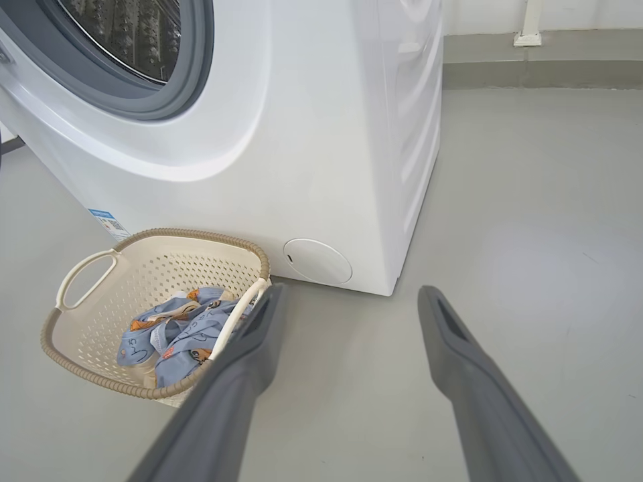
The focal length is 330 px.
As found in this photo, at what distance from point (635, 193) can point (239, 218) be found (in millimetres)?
694

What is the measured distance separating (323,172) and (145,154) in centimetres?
28.6

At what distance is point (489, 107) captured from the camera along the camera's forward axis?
876mm

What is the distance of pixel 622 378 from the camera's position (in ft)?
1.181

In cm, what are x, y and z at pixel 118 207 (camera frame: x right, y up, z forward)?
(-35.4, 5.7, 60.3)

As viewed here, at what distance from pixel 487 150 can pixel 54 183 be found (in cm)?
131.8

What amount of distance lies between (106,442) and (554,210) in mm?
817

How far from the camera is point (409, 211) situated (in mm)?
529

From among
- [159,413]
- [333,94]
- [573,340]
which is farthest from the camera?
[159,413]

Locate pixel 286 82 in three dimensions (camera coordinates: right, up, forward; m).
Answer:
(-0.031, 0.141, 0.308)

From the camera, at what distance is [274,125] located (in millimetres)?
346

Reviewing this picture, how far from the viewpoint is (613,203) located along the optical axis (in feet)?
1.809

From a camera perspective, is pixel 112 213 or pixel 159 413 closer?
pixel 159 413

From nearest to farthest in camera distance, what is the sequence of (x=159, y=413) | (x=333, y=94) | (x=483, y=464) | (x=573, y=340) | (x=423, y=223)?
(x=483, y=464), (x=333, y=94), (x=573, y=340), (x=159, y=413), (x=423, y=223)

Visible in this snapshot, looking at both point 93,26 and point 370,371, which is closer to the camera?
point 370,371

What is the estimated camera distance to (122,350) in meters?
0.463

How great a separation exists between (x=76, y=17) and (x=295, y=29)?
40.1cm

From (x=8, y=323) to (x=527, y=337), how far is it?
97.8 cm

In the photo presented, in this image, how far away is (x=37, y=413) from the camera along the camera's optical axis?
523 millimetres

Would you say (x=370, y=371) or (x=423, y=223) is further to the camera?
(x=423, y=223)

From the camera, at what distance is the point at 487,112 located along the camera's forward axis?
85.7 centimetres

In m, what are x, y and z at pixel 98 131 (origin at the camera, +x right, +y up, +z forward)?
(-0.316, 0.155, 0.494)

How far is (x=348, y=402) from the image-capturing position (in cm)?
42.3
